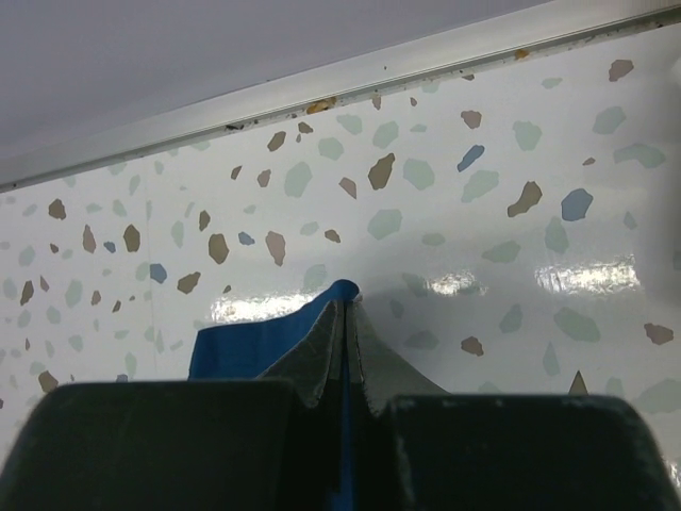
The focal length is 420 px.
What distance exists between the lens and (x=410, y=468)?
3.0 centimetres

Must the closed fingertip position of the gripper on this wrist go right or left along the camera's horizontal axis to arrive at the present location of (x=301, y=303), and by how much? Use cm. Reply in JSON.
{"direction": "left", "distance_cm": 2.5}

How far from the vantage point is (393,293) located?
8.65 inches

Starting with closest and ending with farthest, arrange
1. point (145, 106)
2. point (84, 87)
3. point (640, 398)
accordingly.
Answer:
point (640, 398) < point (84, 87) < point (145, 106)

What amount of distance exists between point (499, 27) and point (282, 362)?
0.649 feet

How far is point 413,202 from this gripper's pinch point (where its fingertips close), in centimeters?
9.1

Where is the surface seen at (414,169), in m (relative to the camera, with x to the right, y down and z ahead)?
(0.034, -0.048, 0.218)

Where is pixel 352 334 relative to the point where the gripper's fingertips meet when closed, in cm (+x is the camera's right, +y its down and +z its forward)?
(0.2, 0.1, -4.0)

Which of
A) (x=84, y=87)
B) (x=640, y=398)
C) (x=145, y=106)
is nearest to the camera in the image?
(x=640, y=398)

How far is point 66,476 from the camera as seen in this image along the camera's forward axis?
2.9 cm

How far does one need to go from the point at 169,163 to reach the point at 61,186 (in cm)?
10.1

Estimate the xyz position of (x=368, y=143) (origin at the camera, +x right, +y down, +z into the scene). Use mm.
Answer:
(11, -64, 227)

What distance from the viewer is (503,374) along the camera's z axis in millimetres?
201

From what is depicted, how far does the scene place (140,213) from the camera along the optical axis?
279mm

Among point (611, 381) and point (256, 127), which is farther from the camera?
point (256, 127)

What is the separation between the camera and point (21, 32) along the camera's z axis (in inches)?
7.23

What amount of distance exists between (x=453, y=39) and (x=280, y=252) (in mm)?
145

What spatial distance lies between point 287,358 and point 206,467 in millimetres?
64

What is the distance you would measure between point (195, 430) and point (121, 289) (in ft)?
0.95

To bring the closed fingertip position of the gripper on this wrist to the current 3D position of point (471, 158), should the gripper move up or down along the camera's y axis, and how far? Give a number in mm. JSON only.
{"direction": "up", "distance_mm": 70}

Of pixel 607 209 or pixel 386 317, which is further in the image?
pixel 386 317

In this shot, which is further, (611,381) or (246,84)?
(246,84)

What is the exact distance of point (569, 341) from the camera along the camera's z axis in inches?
7.54

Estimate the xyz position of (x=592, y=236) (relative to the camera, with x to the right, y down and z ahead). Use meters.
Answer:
(0.111, -0.012, 0.190)

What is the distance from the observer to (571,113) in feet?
0.64

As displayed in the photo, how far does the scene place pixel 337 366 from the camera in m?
0.09

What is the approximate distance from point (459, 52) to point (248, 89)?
122 millimetres
